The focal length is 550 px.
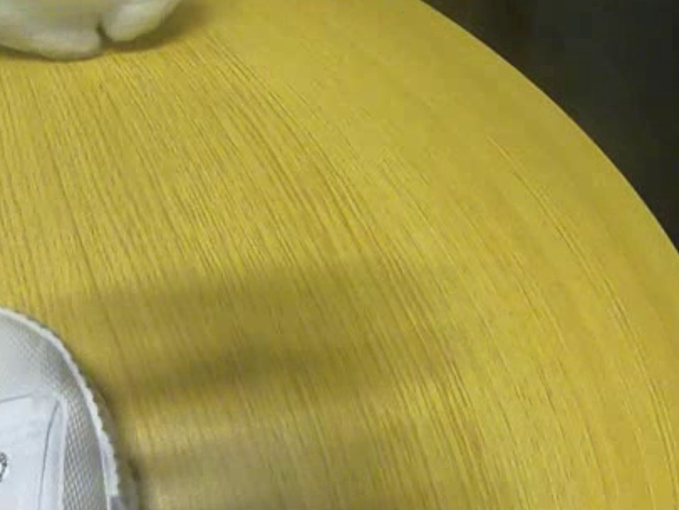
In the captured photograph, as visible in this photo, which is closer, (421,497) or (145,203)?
(421,497)

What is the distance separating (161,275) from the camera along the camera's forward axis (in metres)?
0.209

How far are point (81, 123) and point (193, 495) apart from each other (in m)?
0.210

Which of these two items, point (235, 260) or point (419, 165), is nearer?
point (235, 260)

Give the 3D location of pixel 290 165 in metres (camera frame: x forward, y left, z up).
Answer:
(0.263, 0.020, 0.048)

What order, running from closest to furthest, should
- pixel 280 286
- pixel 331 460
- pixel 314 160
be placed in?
1. pixel 331 460
2. pixel 280 286
3. pixel 314 160

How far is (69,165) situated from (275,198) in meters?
0.097

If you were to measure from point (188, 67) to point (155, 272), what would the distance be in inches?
6.39

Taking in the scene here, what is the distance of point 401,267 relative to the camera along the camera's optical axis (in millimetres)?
242

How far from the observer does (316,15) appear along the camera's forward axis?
375mm

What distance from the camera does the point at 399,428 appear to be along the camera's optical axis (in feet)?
0.654

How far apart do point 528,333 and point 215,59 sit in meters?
0.234

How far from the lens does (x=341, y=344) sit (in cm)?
21.2

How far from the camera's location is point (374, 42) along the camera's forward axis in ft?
1.200

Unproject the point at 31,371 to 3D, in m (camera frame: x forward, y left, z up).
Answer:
(0.124, 0.080, -0.034)

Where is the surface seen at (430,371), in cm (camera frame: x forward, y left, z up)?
(21.7, -3.8, -4.9)

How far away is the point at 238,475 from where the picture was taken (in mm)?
172

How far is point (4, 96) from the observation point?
26.0 cm

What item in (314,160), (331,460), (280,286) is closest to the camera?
(331,460)

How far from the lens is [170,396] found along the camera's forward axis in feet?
0.594

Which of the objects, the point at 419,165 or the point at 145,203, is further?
the point at 419,165

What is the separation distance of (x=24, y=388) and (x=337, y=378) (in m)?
0.116

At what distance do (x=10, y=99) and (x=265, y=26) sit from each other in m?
0.177
